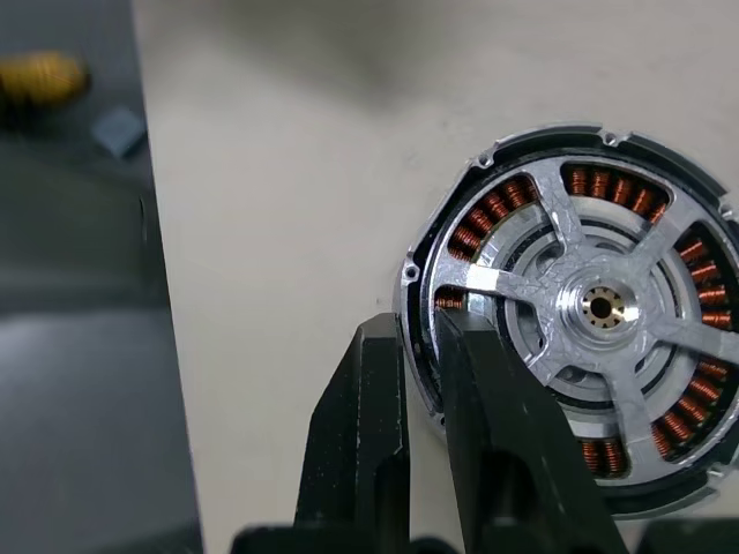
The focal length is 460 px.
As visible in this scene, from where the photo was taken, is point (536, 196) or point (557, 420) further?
point (536, 196)

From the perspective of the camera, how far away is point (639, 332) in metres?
0.110

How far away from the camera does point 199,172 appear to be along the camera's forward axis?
126 millimetres

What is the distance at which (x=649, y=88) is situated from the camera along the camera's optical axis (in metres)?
0.137

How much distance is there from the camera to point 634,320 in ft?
0.362

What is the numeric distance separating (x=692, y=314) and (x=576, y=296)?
3.2cm

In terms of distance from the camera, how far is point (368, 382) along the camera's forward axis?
71mm

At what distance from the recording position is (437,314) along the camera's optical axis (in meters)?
0.110

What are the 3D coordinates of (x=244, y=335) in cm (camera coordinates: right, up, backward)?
(-3.2, -1.5, -11.9)

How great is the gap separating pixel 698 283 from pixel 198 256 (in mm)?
131

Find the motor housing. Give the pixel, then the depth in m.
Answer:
(576, 312), 0.110 m

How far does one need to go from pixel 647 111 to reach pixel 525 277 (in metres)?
0.073

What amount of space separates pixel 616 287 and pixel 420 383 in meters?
0.053

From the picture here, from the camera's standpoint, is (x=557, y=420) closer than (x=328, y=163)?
Yes

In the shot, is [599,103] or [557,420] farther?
[599,103]

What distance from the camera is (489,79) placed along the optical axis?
13.6 cm

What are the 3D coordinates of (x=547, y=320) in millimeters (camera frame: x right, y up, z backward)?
(44, -10, -110)

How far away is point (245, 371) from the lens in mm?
117
